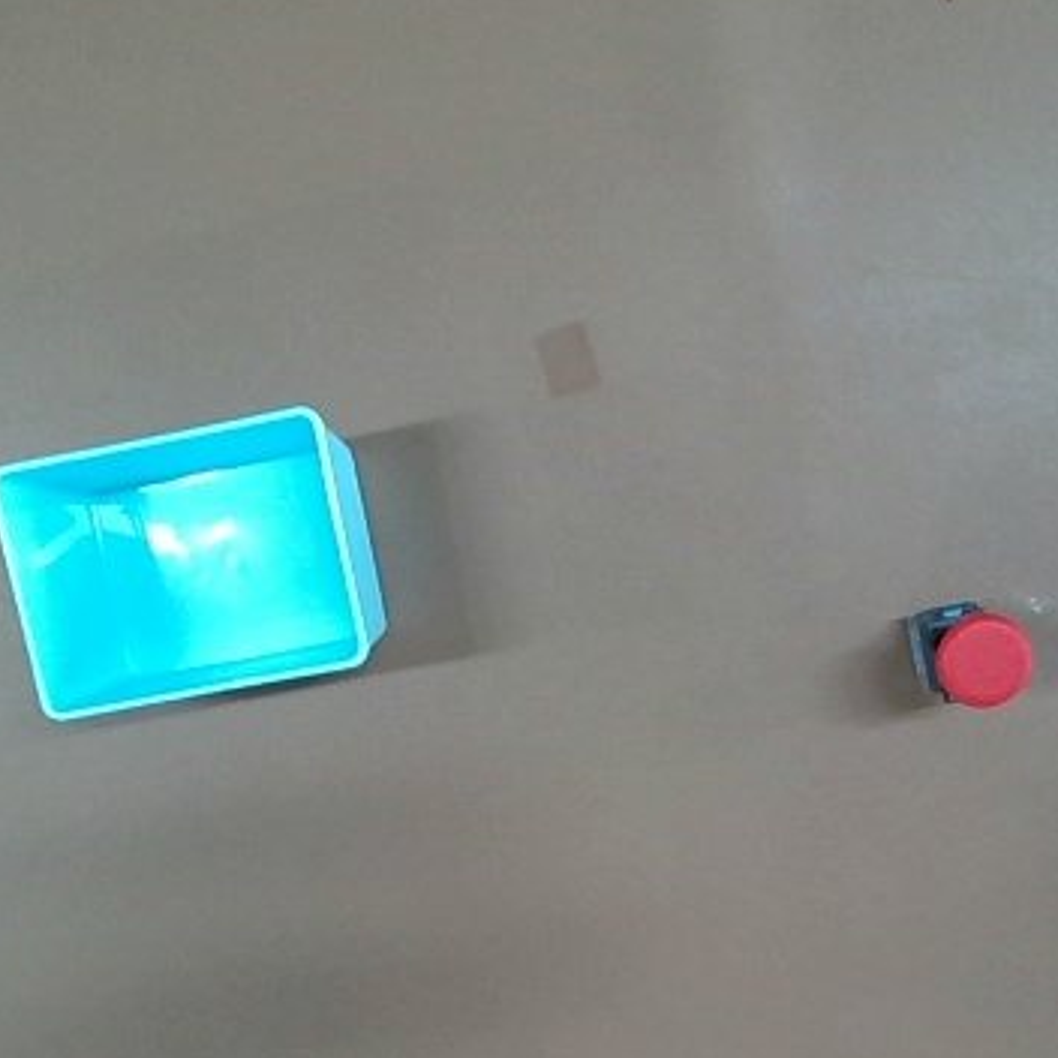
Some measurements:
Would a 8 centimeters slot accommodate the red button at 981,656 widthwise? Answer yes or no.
Yes.
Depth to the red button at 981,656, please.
It's roughly 473 millimeters from the lens.
